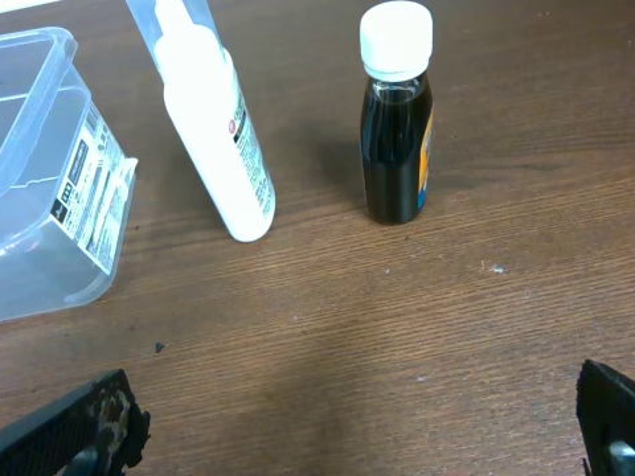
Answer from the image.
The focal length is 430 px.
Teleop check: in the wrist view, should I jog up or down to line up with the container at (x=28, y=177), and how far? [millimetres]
up by 14 millimeters

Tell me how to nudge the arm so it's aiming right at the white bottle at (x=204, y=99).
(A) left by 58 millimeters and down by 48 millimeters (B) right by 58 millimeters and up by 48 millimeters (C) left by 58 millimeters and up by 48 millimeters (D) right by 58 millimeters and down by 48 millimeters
(C)

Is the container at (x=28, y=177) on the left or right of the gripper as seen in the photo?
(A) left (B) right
(A)

